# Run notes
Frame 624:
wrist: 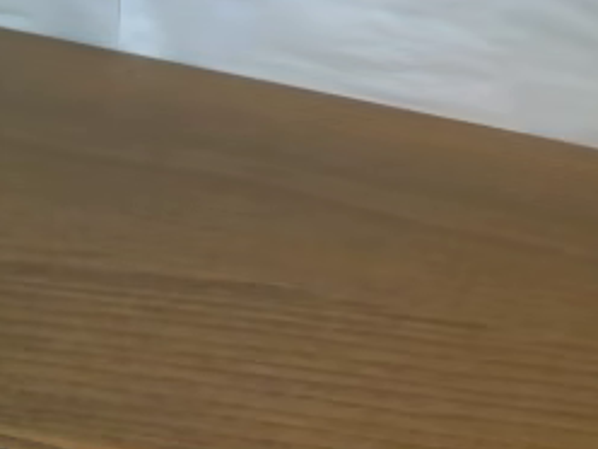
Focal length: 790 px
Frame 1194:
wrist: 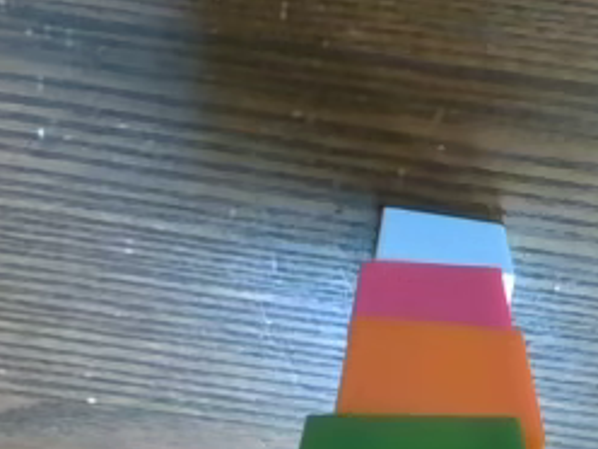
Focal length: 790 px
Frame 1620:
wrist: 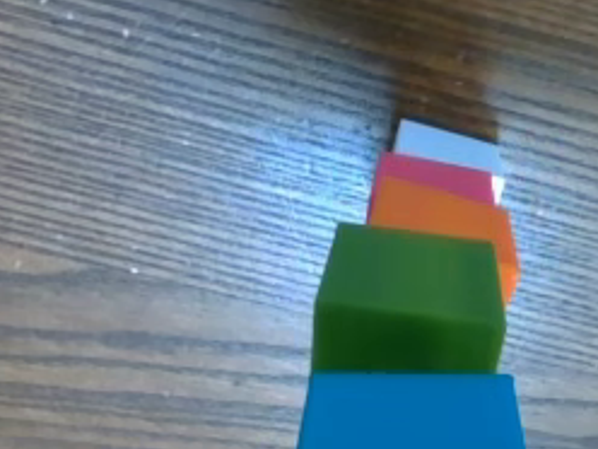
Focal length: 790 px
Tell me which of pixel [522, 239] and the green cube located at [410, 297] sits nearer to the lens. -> green cube located at [410, 297]
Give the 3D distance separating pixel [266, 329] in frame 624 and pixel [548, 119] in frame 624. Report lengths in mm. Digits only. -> 340
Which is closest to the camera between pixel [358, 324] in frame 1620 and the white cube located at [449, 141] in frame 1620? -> pixel [358, 324] in frame 1620
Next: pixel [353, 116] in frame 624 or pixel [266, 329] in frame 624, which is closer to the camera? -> pixel [266, 329] in frame 624
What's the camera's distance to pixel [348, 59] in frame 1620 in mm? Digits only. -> 194
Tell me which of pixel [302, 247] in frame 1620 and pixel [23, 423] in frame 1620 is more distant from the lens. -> pixel [23, 423] in frame 1620
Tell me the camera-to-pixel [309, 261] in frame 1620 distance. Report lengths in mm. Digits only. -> 216
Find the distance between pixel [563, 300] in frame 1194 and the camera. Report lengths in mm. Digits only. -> 166
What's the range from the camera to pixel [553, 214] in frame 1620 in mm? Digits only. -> 200
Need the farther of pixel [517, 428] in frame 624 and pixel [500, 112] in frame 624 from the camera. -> pixel [500, 112] in frame 624
